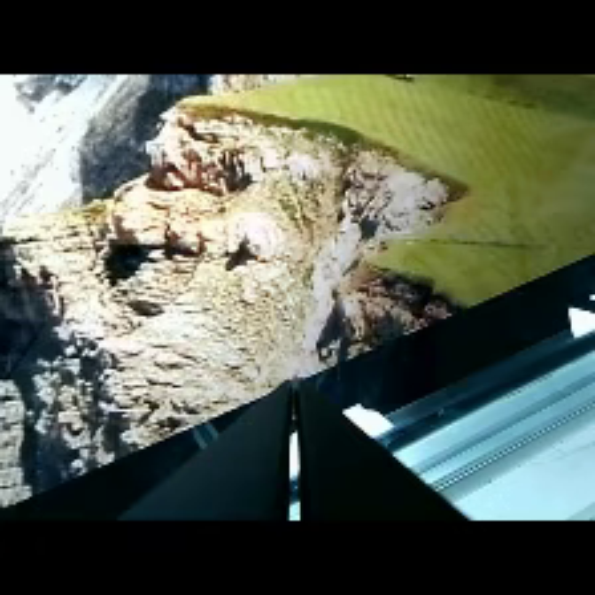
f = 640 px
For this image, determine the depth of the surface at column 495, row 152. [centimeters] 34.8 centimeters
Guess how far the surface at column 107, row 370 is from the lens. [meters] 0.288 meters
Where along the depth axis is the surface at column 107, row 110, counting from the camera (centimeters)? 26.8 centimeters
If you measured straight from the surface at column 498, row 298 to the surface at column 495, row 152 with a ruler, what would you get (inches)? 3.3 inches
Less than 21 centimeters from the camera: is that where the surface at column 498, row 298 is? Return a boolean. false
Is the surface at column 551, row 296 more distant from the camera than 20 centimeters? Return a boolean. true
